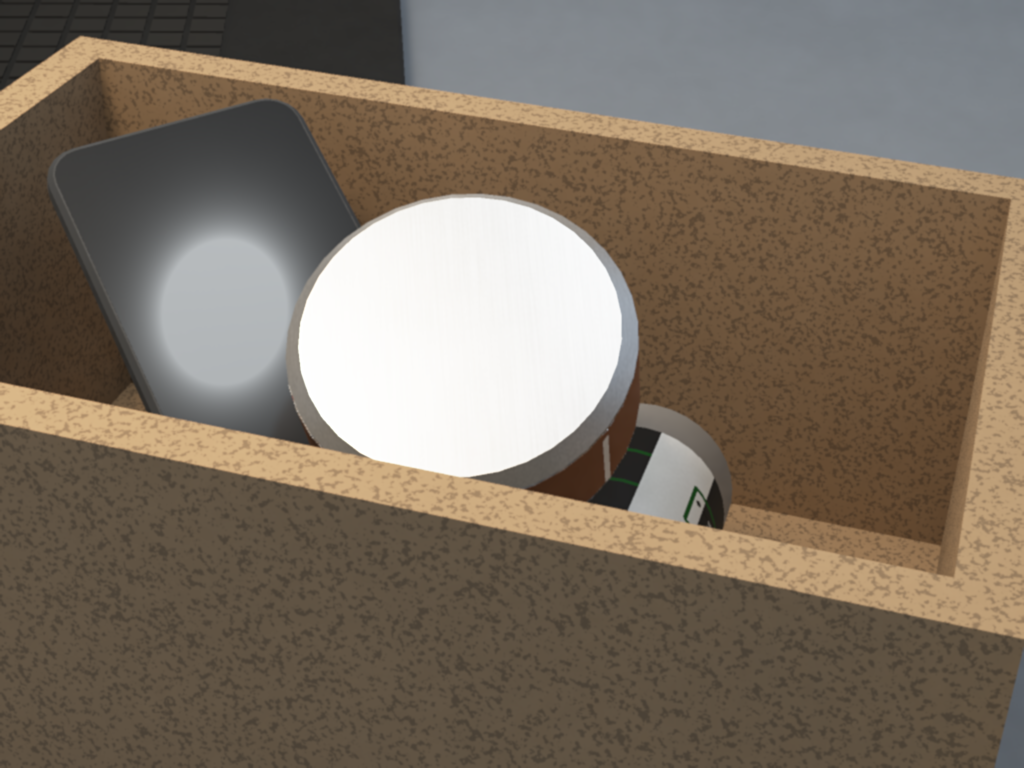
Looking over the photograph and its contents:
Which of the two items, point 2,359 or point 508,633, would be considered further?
point 2,359

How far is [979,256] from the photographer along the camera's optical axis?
0.485m

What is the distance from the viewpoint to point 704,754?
14.05 inches

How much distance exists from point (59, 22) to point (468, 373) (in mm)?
515

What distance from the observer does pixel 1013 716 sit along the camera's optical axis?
18.81 inches

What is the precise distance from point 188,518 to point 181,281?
113 millimetres

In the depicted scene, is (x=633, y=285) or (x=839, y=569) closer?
(x=839, y=569)

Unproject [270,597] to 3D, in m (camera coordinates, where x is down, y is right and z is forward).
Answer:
(0.045, -0.051, 0.371)

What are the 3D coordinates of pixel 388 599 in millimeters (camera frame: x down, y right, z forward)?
(44, -25, 361)

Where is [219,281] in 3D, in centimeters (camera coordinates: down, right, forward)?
(-2.7, -7.7, 46.5)

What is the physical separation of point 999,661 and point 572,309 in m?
0.140

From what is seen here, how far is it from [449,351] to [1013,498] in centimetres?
13.4

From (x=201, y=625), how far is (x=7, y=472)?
5.3cm

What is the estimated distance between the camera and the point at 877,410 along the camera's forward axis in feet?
1.704

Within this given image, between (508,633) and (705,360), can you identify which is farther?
(705,360)

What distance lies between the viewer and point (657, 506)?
0.456 m

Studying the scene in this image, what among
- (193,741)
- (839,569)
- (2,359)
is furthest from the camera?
(2,359)

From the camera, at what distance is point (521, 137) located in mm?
508

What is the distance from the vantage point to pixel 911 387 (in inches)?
20.16

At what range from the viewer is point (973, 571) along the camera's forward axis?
336 mm

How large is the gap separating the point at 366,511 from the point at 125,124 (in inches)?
9.47

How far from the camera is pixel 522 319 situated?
420 millimetres

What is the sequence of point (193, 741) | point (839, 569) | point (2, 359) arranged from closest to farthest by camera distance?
point (839, 569)
point (193, 741)
point (2, 359)
